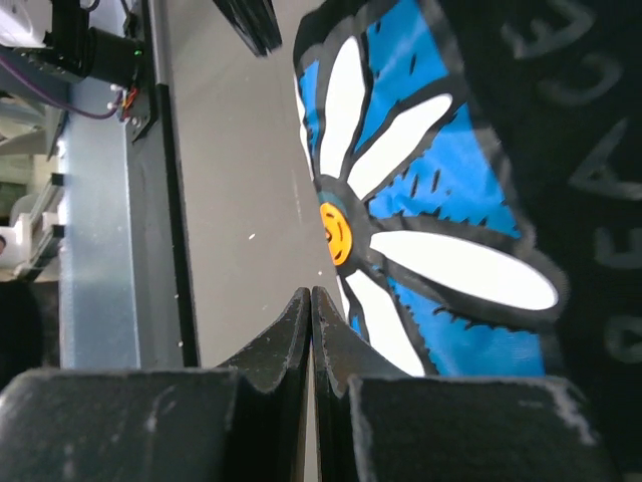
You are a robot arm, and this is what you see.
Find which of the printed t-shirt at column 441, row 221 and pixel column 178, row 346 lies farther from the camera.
pixel column 178, row 346
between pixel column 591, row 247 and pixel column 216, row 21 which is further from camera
pixel column 216, row 21
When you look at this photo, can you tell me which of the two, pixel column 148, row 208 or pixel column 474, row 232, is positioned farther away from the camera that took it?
pixel column 148, row 208
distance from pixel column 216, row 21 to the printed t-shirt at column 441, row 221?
0.360 m
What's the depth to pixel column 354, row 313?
0.209 m
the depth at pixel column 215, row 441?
0.030 m
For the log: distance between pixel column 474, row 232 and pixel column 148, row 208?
0.448 m
